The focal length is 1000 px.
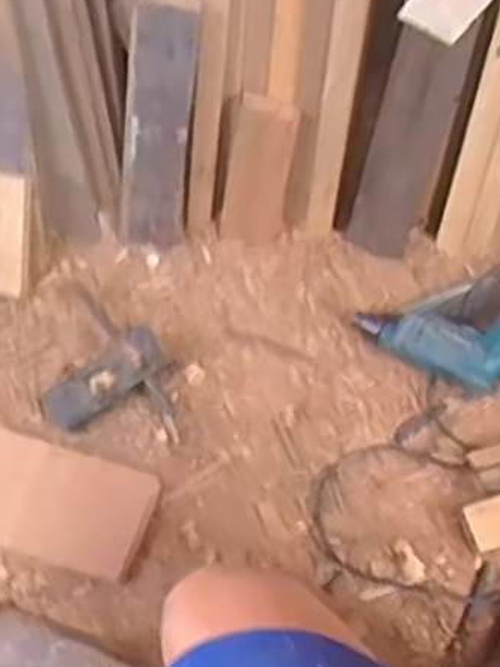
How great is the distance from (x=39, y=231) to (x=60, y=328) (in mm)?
143

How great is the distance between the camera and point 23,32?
4.426 feet

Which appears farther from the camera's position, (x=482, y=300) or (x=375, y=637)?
(x=482, y=300)

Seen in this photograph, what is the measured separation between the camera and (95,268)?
57.01 inches

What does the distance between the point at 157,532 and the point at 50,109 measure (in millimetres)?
598

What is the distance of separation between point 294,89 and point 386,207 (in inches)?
8.87

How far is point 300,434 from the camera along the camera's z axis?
1.362 meters

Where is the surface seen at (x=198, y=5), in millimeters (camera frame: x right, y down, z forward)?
(-63, -393, 1233)

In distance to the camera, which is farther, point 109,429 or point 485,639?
point 109,429

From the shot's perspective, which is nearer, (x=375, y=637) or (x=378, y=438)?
(x=375, y=637)

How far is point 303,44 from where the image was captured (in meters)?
1.259

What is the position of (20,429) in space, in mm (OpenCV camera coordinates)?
(-311, 131, 1340)

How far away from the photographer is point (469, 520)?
4.231 ft

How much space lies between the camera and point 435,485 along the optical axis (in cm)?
131.1

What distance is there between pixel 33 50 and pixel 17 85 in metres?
0.051

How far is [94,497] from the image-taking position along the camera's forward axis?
1.259m

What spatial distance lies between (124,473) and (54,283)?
0.315 metres

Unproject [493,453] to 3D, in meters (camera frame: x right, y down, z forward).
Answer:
(0.322, 0.160, 1.311)

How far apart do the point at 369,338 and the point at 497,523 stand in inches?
12.17

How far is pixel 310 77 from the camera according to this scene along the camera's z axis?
4.256ft

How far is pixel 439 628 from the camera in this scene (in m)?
1.233
